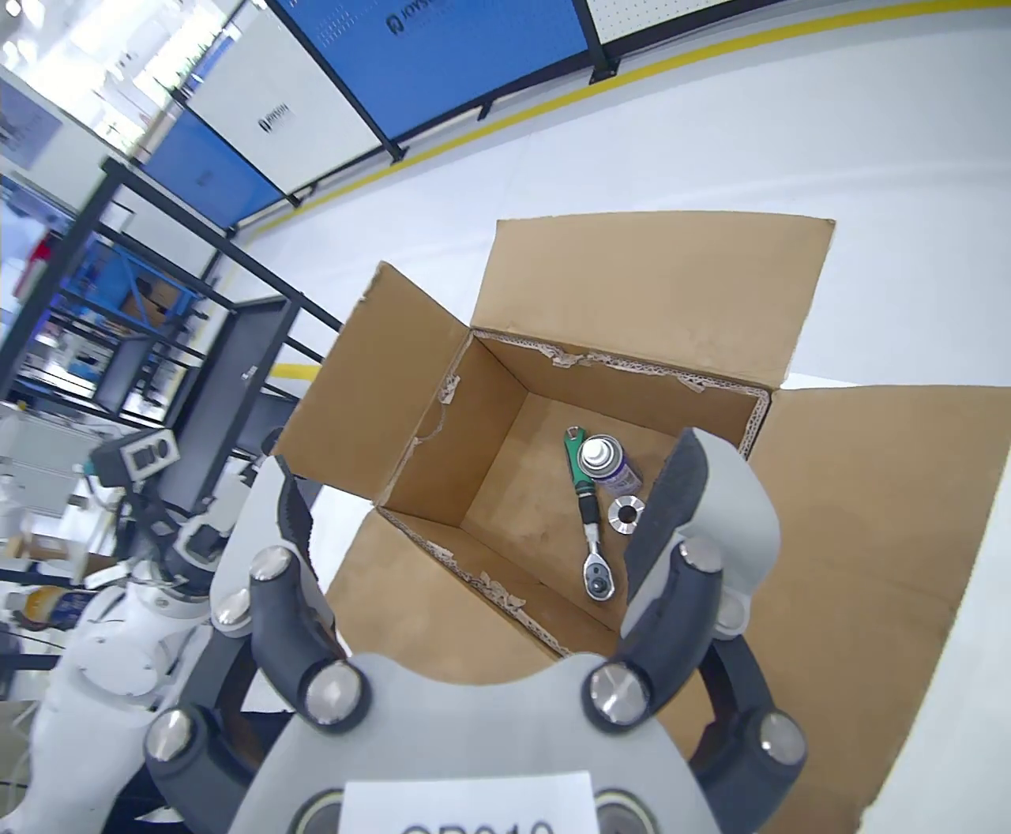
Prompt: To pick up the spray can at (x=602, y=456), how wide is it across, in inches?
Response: 1.5

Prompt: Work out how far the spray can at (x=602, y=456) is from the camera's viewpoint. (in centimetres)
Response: 35.5

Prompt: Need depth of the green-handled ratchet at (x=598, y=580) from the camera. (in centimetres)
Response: 39.9

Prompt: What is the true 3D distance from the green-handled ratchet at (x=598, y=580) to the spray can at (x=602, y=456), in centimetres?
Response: 14.2

